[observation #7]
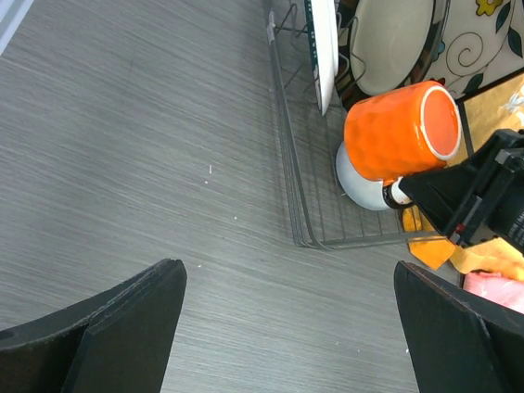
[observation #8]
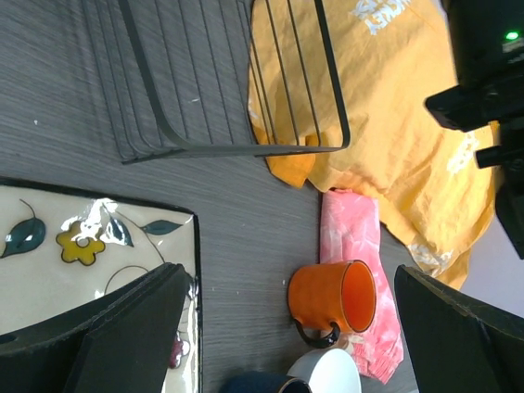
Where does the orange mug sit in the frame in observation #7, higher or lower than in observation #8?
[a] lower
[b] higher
[b] higher
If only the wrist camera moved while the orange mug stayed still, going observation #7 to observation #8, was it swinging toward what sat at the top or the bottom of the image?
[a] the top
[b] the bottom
[a] the top
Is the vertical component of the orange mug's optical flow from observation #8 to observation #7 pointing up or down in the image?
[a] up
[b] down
[a] up
